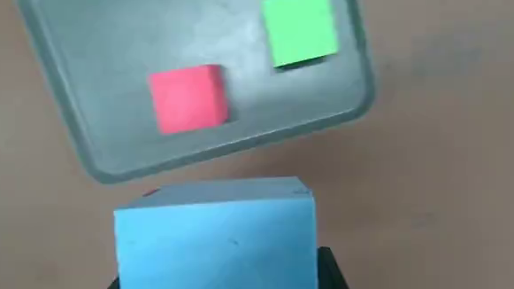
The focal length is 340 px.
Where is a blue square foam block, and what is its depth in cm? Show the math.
Position in the image: (217, 255)
Opposite edges: (119, 275), (316, 267)
Apparent size = √((316 − 119)² + (275 − 267)²) = 197 px
Real size ≈ 6.1 cm
Distance from the camera = focal length × real size / apparent size = 340 × 6.1 / 197 = 10.5 cm
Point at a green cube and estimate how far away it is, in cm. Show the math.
Position in the image: (300, 19)
Opposite edges: (268, 32), (334, 18)
Apparent size = √((334 − 268)² + (32 − 18)²) = 67 px
Real size ≈ 6.0 cm
Distance from the camera = focal length × real size / apparent size = 340 × 6.0 / 67 = 30.4 cm
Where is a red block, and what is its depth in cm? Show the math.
Position in the image: (189, 96)
Opposite edges: (183, 69), (194, 129)
Apparent size = √((194 − 183)² + (129 − 69)²) = 61 px
Real size ≈ 5.8 cm
Distance from the camera = focal length × real size / apparent size = 340 × 5.8 / 61 = 32.3 cm
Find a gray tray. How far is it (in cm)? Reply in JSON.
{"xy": [120, 9], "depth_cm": 37.1}
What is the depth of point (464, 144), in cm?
39.2
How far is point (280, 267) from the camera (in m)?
0.105
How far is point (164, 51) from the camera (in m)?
0.380
